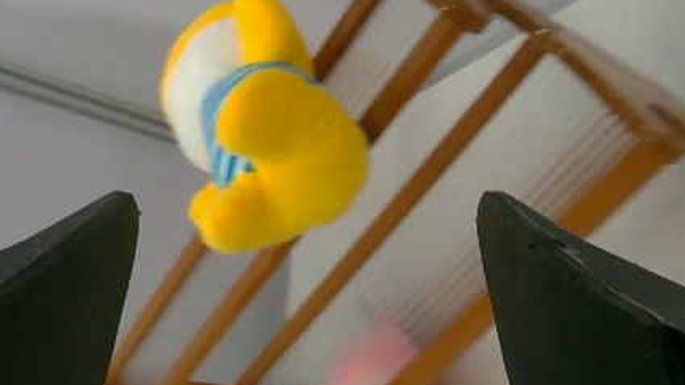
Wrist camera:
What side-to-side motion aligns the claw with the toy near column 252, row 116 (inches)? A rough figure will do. Left: 1 inch.
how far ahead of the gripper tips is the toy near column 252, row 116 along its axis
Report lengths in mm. 103 millimetres.
